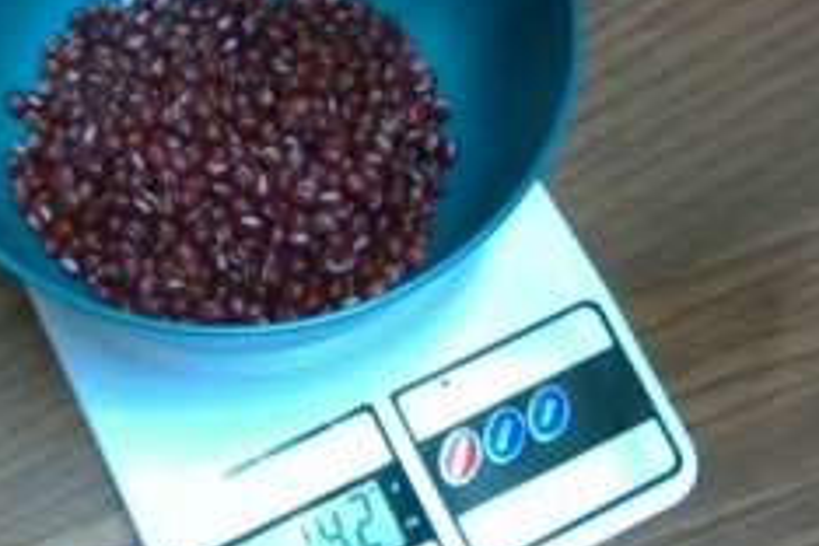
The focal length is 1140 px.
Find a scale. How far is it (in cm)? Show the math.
Pixel: (369, 467)
Edges: (129, 515), (599, 280)
Apparent size = √((599 − 129)² + (515 − 280)²) = 525 px
Actual size ≈ 15.3 cm
Depth = focal length × actual size ÷ apparent size = 1140 × 15.3 ÷ 525 = 33.2 cm
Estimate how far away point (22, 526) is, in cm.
33.5
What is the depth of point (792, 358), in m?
0.350
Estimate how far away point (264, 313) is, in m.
0.291
